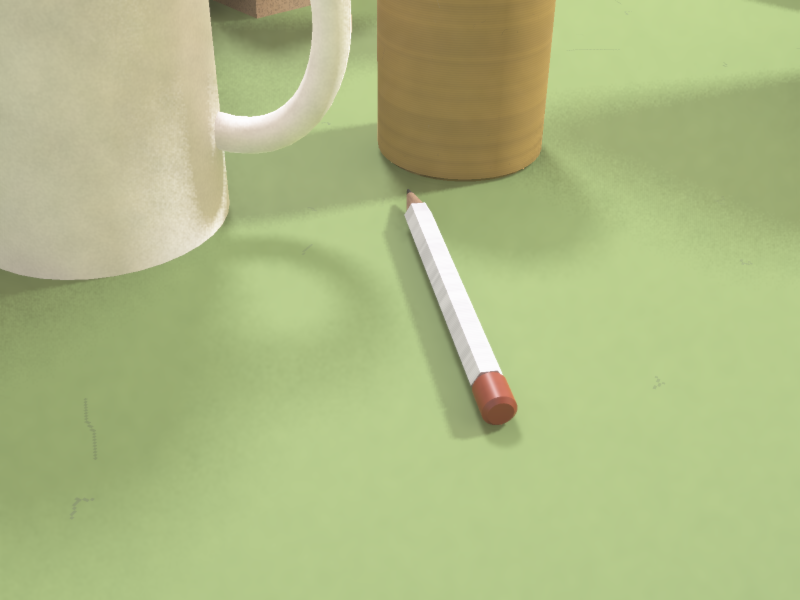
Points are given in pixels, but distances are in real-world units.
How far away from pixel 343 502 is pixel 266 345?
54mm

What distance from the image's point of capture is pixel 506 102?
0.280 m

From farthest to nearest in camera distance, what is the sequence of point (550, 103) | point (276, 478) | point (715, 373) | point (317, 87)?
point (550, 103) > point (317, 87) > point (715, 373) > point (276, 478)

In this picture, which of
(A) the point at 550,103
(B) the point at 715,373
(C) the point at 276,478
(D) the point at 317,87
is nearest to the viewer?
(C) the point at 276,478

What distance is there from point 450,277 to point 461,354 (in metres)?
0.028

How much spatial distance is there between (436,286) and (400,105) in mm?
76

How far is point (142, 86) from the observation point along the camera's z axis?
0.227m

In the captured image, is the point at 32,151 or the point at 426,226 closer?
the point at 32,151

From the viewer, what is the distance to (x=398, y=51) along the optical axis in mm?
279

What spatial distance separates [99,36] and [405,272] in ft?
0.306

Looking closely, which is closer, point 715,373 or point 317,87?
point 715,373

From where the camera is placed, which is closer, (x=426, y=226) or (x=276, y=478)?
(x=276, y=478)

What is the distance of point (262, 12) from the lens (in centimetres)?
42.3

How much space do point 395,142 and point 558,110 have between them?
0.246ft

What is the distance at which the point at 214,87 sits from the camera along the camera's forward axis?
25.4 cm

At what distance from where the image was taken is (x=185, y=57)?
235 mm

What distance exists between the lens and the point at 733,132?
32.5cm

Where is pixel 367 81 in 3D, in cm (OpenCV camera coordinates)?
(-1.2, -8.2, 36.1)

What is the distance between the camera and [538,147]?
0.303 metres

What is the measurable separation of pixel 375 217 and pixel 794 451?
0.427ft

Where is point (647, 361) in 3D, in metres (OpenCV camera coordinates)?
(0.057, 0.014, 0.220)

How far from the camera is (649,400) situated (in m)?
0.208

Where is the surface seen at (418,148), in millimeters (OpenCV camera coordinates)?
(6, -46, 290)
